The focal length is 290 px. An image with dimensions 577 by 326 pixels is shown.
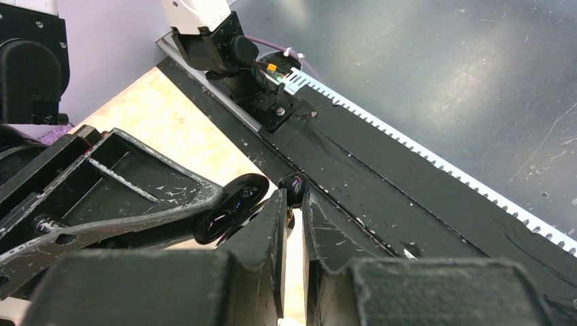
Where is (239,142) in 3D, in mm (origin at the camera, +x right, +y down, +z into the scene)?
(-85, -32, 462)

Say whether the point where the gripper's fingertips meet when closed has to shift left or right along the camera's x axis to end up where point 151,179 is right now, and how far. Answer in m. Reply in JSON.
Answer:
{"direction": "left", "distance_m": 0.083}

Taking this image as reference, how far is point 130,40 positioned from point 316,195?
547mm

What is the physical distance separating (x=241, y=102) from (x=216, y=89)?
8.3 centimetres

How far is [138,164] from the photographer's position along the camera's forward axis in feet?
0.582

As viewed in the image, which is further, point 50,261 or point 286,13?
point 286,13

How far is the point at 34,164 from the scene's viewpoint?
0.162m

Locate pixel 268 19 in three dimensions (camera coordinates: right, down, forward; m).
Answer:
(-0.051, -0.294, 0.597)

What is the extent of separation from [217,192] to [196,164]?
0.317m

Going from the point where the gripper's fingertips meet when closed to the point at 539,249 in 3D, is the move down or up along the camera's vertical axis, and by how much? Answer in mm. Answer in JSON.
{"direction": "down", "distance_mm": 67}

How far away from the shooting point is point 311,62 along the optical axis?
504 mm

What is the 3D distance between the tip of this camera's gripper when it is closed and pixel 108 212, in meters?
0.103

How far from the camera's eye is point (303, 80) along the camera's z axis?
487 mm

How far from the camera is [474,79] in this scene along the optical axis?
40.5 centimetres

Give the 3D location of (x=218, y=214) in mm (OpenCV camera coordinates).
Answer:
(-42, 29, 165)

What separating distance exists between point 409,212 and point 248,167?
0.740 ft

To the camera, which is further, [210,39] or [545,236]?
[210,39]

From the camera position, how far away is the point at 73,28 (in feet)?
1.813

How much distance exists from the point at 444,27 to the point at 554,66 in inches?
6.26

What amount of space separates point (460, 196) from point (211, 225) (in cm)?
29.1

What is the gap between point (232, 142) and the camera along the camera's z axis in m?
0.465

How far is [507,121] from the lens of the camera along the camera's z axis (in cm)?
36.4

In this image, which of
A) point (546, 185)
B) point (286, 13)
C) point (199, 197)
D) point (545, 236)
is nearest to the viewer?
point (199, 197)

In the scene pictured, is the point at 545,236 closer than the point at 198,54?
Yes

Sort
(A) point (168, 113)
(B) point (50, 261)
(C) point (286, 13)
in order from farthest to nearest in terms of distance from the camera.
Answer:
(C) point (286, 13)
(A) point (168, 113)
(B) point (50, 261)

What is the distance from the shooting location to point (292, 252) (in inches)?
14.02

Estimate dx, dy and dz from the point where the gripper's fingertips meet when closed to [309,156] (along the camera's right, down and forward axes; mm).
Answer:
(22, -29, 264)
